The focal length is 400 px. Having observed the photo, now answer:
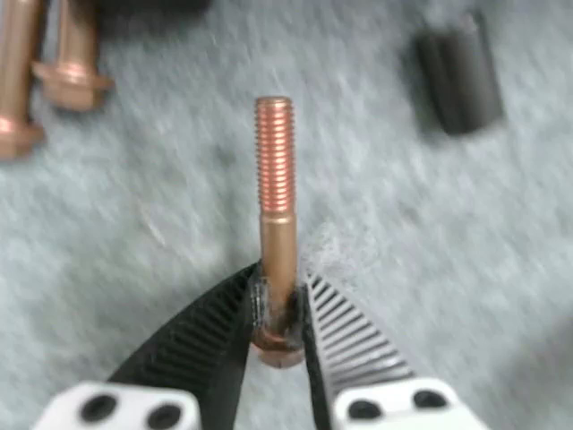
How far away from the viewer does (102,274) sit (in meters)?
0.16

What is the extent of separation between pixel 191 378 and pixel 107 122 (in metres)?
0.09

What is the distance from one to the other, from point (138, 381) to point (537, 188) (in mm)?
156

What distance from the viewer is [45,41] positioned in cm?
12.0

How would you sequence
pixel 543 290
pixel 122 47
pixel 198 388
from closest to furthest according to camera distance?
pixel 198 388
pixel 122 47
pixel 543 290

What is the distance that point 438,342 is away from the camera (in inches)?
7.37

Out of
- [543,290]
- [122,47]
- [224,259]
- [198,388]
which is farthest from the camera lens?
[543,290]

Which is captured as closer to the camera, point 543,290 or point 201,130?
point 201,130

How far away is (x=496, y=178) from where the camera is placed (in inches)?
6.10

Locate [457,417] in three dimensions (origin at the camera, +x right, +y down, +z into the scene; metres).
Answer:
(0.030, 0.035, 0.070)

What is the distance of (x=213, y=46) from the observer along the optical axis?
12.6cm

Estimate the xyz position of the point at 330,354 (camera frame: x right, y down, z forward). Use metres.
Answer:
(0.010, 0.031, 0.092)

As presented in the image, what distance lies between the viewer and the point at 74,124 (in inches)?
5.23

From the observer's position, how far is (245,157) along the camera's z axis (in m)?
0.14

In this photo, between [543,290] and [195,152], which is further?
[543,290]

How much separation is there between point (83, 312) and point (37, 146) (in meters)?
0.07

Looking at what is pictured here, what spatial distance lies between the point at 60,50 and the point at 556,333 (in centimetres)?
23.0

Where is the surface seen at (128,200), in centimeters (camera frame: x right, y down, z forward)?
(-5.6, -0.6, 14.5)

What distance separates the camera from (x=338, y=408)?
0.241 feet

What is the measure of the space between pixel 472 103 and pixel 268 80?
0.06 meters

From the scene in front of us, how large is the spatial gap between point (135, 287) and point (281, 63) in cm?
10.2

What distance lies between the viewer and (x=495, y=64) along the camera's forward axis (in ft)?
0.45

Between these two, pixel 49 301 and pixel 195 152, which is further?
pixel 49 301
